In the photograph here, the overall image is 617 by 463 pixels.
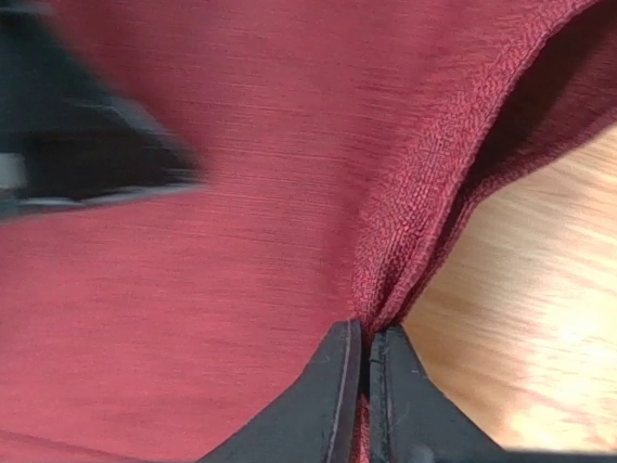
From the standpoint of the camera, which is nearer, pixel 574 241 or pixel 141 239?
pixel 574 241

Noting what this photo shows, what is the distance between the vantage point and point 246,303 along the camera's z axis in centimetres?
27.2

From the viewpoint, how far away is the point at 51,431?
0.289m

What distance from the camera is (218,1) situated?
273 millimetres

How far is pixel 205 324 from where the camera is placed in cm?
27.5

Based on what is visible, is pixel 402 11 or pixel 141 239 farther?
pixel 141 239

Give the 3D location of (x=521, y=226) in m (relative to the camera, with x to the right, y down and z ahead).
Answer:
(0.080, -0.002, 0.258)

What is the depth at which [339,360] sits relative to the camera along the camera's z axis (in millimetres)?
117

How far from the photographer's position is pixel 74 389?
0.285 metres

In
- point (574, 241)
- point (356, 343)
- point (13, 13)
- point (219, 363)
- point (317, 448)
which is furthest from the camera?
point (219, 363)

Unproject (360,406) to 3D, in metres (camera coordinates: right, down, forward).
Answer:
(0.008, 0.026, 0.102)

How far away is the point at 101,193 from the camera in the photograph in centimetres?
25.1

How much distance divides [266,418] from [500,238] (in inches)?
7.34

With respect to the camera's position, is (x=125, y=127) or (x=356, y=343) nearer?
(x=356, y=343)

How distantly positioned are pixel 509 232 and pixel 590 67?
0.092m

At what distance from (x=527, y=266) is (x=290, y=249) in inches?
3.57

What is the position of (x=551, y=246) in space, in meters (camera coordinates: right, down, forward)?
(0.092, 0.006, 0.256)

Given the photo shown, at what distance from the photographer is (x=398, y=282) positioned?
13.9cm

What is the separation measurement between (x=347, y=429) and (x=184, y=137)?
205 millimetres

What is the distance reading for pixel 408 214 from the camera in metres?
0.144

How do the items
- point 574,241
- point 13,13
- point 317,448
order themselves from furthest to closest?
point 574,241
point 13,13
point 317,448

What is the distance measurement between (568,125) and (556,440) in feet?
0.475

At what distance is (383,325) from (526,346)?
0.147 m
